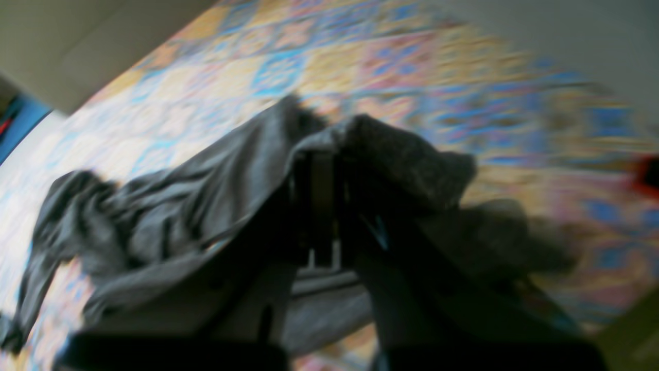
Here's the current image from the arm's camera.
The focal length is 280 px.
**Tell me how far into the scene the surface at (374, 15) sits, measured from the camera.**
The camera is 39.3 cm from the surface at (374, 15).

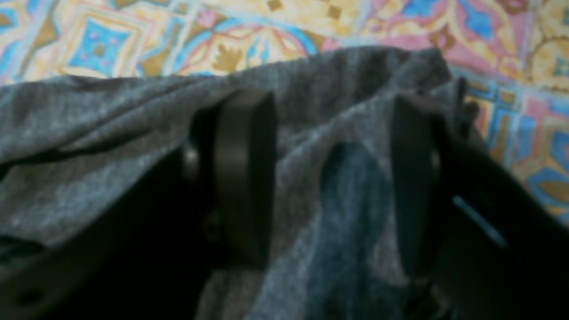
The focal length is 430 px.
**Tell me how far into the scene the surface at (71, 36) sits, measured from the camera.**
The camera is 24.6 cm from the surface at (71, 36).

